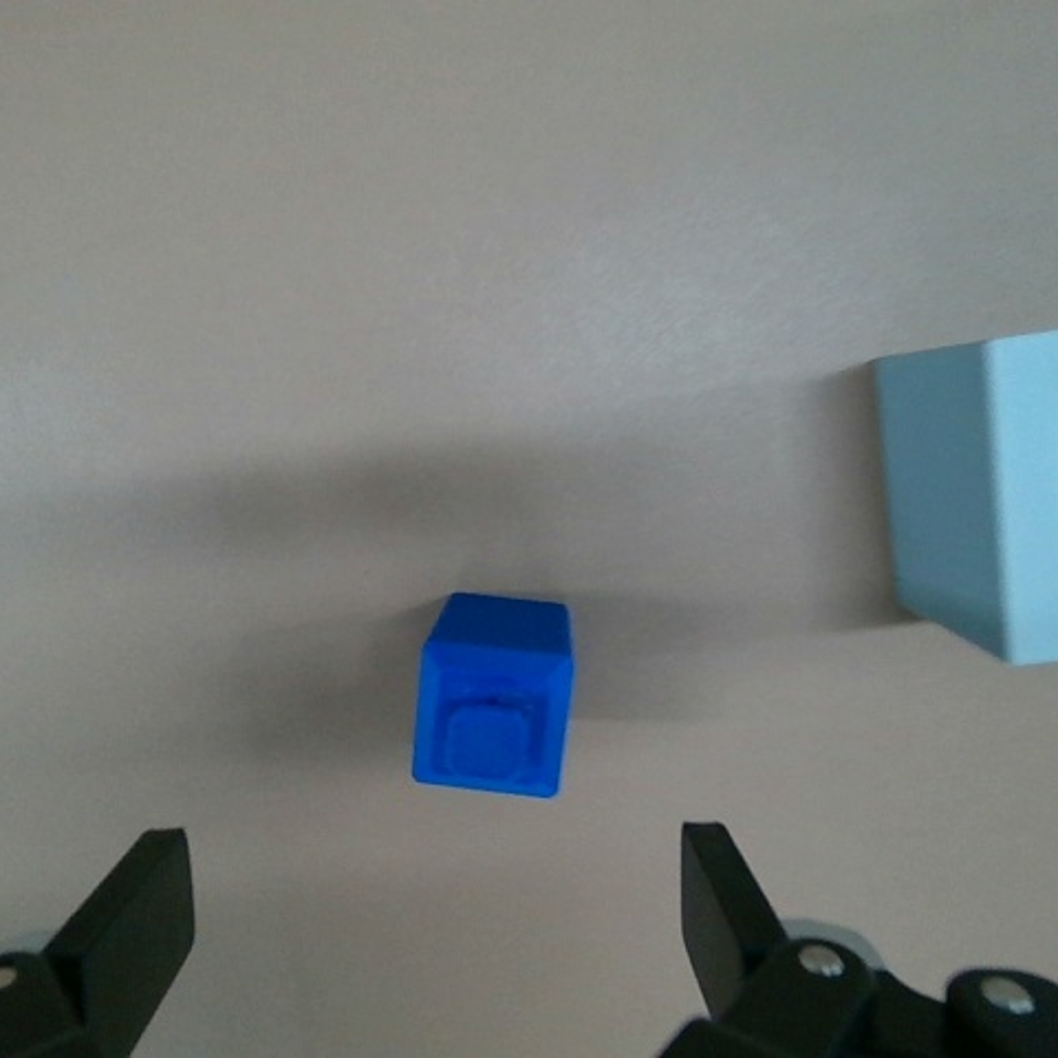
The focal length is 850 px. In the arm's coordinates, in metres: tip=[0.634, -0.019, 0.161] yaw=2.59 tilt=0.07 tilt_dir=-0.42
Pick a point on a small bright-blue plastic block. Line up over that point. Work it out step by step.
Small bright-blue plastic block: at (499, 662)
Going straight down, the gripper lands at: (488, 660)
Error right in the picture ≈ 0.003 m
Error up in the picture ≈ -0.001 m
Picture right, in the arm's axes = (cos(yaw), sin(yaw)) = (cos(2.59), sin(2.59)) = (-0.852, 0.524)
Picture up, in the arm's axes = (-sin(yaw), cos(yaw)) = (-0.524, -0.852)
Move = error right × picture right + error up × picture up = 0.003 × (-0.852, 0.524) + (-0.001) × (-0.524, -0.852) = (-0.002, 0.002) m
Target = tip + move = (0.634, -0.019) + (-0.002, 0.002) = (0.632, -0.017) m
Length of the move = √((-0.002)² + 0.002²) = 0.003 m
Lined up before the move (within 0.02 m)? 0.003 < 0.02, so yes
